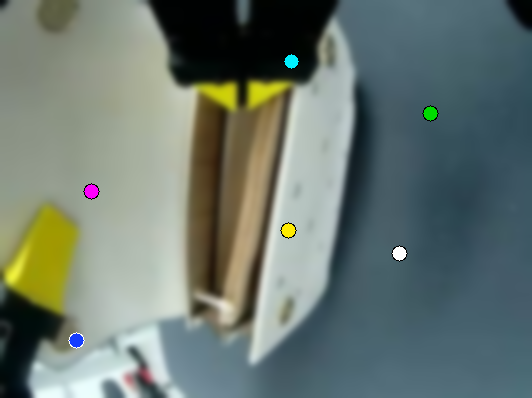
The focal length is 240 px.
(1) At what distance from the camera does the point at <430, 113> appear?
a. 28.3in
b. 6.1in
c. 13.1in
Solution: b.
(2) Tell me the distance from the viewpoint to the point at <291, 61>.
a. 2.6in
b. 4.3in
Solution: a.
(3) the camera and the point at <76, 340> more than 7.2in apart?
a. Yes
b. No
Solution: b.
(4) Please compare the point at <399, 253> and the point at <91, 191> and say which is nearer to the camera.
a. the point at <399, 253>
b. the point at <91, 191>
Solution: b.
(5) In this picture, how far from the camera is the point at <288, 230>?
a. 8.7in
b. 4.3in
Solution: b.
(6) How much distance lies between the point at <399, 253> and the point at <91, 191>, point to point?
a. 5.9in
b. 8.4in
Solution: b.
